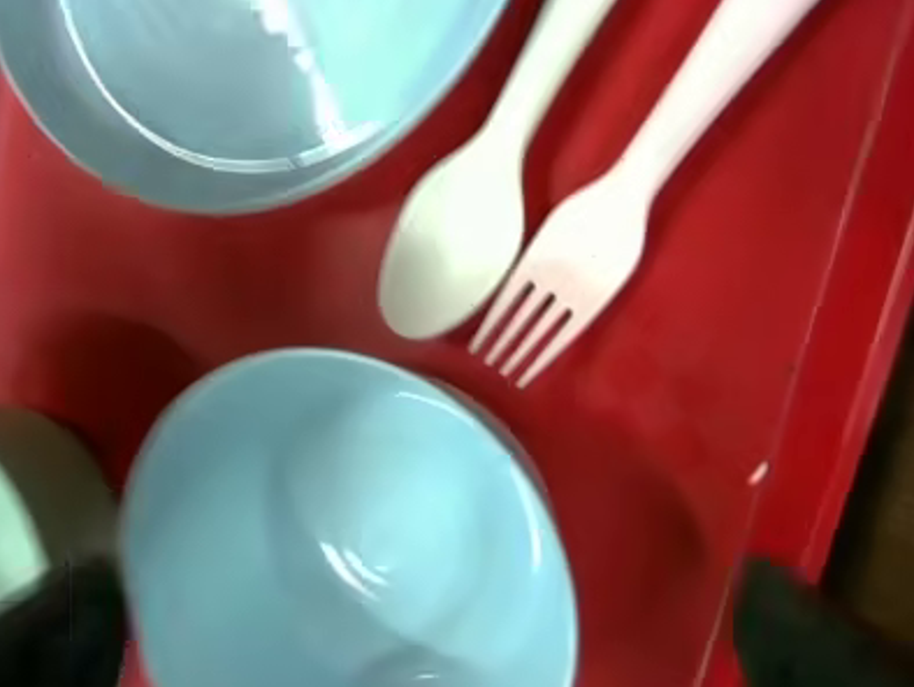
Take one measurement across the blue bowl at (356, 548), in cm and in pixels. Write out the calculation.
True size ≈ 11.9 cm
Edge pixels: (121, 540), (560, 540)
Size in the image = 560 − 121 = 439 px
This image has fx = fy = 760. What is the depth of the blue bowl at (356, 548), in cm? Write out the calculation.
Distance from the camera = focal length × true size ÷ size in the image = 760 × 11.9 ÷ 439 = 20.6 cm
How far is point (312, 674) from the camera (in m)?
0.220
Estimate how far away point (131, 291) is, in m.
0.249
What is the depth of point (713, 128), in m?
0.185
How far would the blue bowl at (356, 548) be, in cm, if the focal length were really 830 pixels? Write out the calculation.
Distance from the camera = focal length × true size ÷ size in the image = 830 × 11.9 ÷ 439 = 22.5 cm
